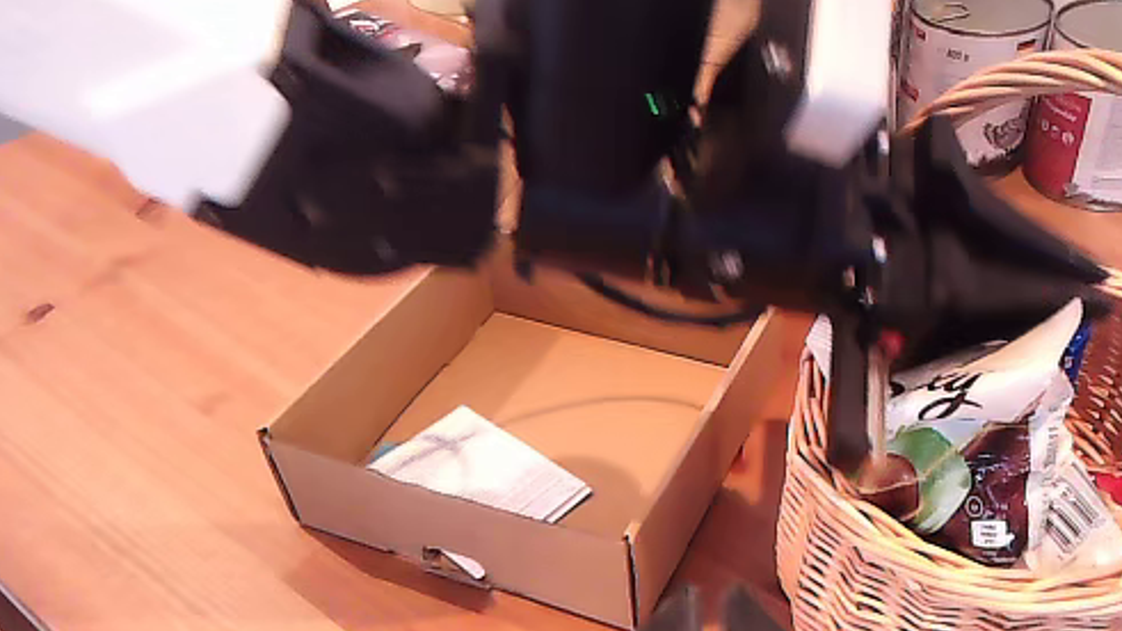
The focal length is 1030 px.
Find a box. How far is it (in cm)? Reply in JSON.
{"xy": [634, 401], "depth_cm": 60.3}
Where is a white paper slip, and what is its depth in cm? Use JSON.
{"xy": [465, 458], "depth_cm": 56.7}
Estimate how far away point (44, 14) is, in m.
0.261
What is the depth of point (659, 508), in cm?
46.3
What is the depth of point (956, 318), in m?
0.331
